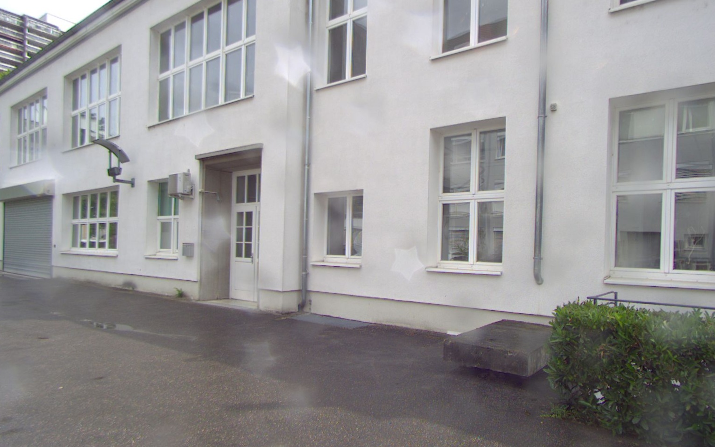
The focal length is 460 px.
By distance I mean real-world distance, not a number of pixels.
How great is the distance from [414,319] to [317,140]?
416 centimetres

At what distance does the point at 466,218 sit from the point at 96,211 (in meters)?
13.6

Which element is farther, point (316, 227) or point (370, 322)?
point (316, 227)

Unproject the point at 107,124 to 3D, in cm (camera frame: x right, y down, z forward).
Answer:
(-849, -320, 1567)

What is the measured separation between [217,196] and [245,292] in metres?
2.47

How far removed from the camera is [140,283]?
13.3m

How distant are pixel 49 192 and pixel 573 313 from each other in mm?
19670

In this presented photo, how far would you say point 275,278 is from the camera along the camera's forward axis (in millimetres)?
9621

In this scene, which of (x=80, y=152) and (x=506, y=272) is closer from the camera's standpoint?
(x=506, y=272)

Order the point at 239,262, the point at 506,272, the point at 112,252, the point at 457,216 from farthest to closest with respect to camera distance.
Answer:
the point at 112,252
the point at 239,262
the point at 457,216
the point at 506,272

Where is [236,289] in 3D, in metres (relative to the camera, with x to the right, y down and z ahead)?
(-3.13, 1.65, 11.78)

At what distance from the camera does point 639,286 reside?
6.12 meters

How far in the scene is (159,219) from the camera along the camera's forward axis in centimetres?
1345

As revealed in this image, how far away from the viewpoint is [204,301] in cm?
1039

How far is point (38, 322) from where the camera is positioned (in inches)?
315

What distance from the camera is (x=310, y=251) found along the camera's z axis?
9.88m

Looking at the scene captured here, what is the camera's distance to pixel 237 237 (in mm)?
12204

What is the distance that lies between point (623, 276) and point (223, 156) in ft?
28.3

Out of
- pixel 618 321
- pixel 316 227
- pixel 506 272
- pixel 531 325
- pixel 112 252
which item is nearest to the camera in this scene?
pixel 618 321

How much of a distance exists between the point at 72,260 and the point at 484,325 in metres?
15.4

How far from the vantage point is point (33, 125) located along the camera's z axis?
20141mm

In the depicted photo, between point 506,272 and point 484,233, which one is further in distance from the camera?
point 484,233

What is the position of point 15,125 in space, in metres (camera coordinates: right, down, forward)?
(-16.15, -4.44, 21.72)
